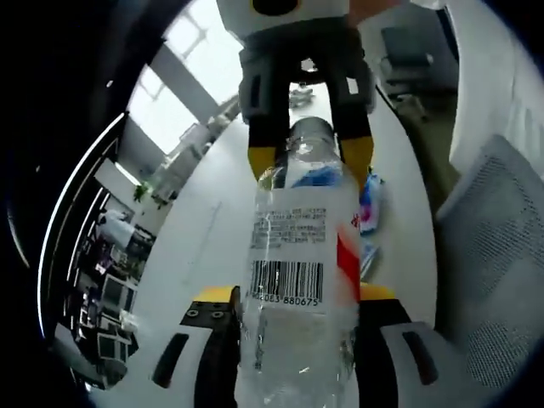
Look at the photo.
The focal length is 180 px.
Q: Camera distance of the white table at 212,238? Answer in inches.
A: around 19.2 in
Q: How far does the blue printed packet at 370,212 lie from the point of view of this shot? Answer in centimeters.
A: around 25.1 cm
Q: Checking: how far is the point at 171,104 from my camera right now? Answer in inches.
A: around 93.4 in
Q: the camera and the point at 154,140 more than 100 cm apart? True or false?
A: true
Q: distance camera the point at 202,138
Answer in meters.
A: around 2.016 m
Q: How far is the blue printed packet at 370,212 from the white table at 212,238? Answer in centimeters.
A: around 42.5 cm
